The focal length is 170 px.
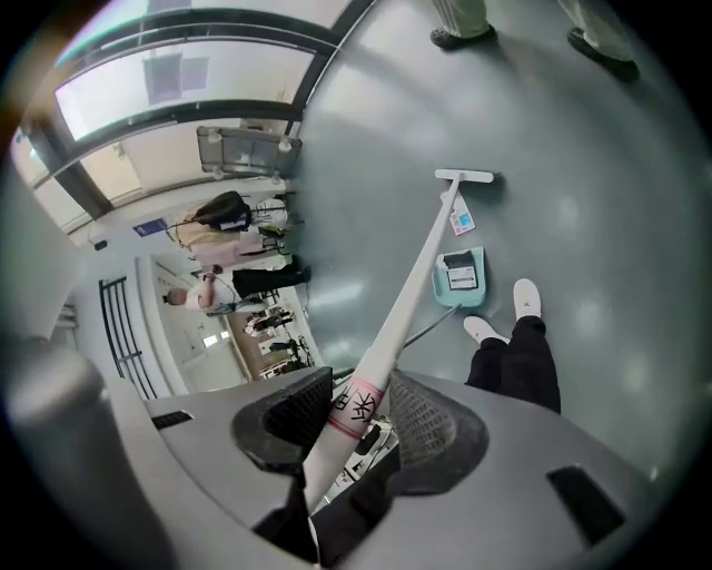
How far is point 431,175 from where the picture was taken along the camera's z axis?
2.352 feet

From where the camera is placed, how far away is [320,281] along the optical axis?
6.764ft

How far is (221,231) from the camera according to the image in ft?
5.13

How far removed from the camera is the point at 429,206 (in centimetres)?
77.7

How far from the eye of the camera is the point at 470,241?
67.1 centimetres

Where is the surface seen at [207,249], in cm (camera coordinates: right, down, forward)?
(-215.4, -50.7, 191.1)

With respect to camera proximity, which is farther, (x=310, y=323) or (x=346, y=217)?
(x=310, y=323)

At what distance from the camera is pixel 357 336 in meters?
1.72

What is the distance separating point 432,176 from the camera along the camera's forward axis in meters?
0.71

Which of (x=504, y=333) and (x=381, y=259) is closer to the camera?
(x=504, y=333)

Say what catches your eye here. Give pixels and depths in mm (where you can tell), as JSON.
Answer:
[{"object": "carton", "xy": [462, 220], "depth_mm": 671}, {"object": "dustpan", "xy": [461, 276], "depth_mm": 726}, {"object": "white broom handle", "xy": [367, 390]}]

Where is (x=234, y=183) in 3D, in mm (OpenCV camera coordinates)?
(-1768, -1461, 1866)

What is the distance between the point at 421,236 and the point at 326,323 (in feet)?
5.93

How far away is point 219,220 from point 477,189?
223.8 cm

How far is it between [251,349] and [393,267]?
6.44 metres

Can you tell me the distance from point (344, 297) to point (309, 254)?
0.83m

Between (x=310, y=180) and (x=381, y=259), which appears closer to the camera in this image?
(x=381, y=259)

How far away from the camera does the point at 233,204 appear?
1485mm
